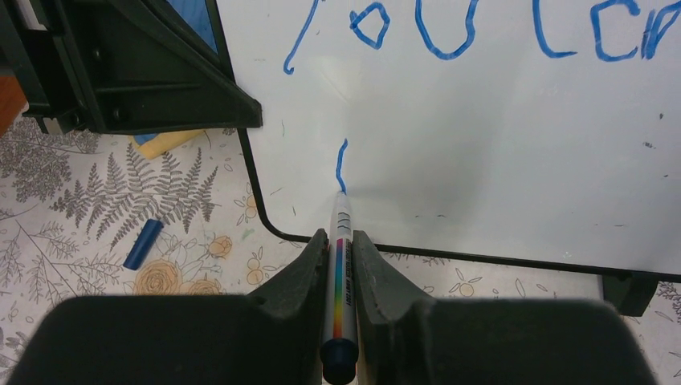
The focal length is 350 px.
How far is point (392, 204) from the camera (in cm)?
21.3
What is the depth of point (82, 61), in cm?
16.1
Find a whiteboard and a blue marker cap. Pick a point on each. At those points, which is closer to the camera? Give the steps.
Whiteboard: pixel (509, 123), depth ≈ 17.1 cm
Blue marker cap: pixel (152, 228), depth ≈ 27.9 cm
Compare the depths: 17.1 < 27.9
Answer: whiteboard
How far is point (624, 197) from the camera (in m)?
0.179
